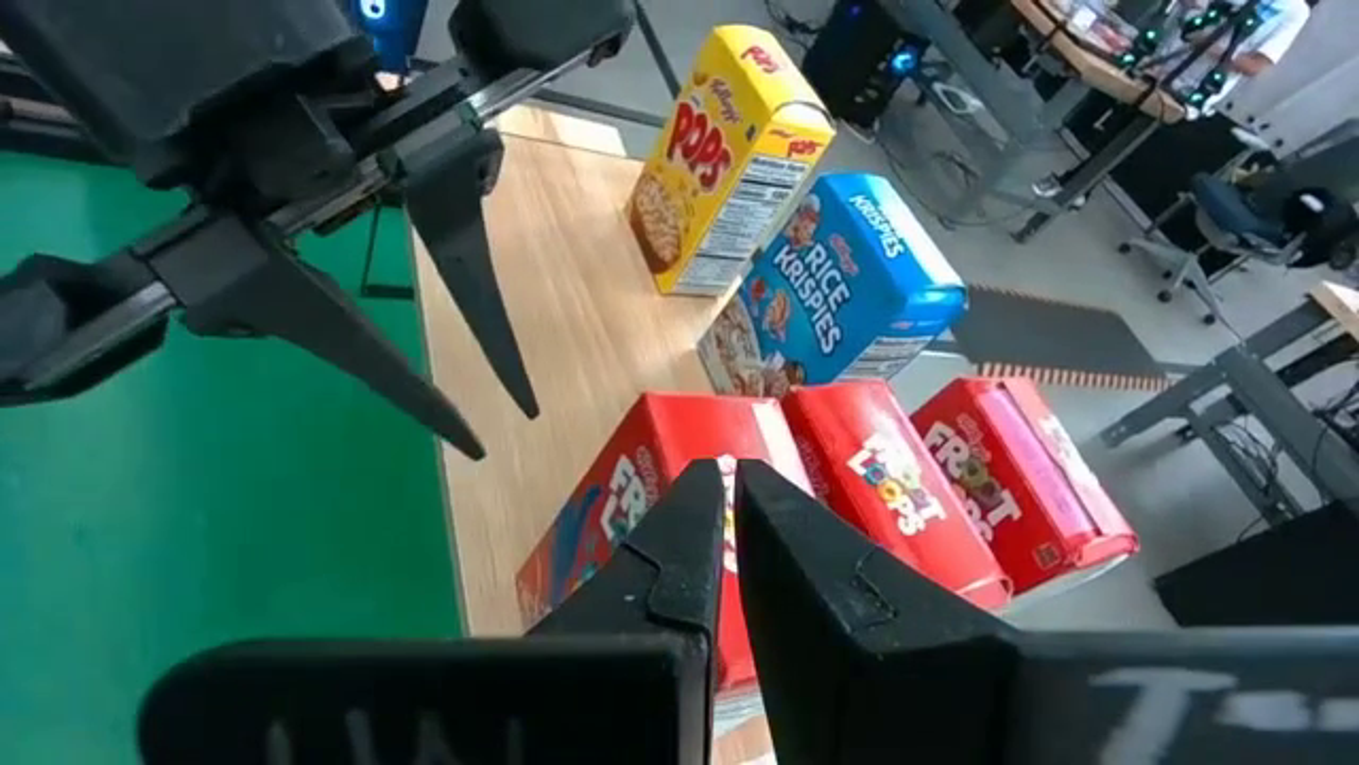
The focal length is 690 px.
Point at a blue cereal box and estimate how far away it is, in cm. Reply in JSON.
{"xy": [852, 294], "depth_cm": 28.3}
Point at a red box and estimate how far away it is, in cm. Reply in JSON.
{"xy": [880, 481], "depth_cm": 18.6}
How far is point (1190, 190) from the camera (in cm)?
369.8
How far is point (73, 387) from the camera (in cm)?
18.1
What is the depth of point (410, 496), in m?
0.410
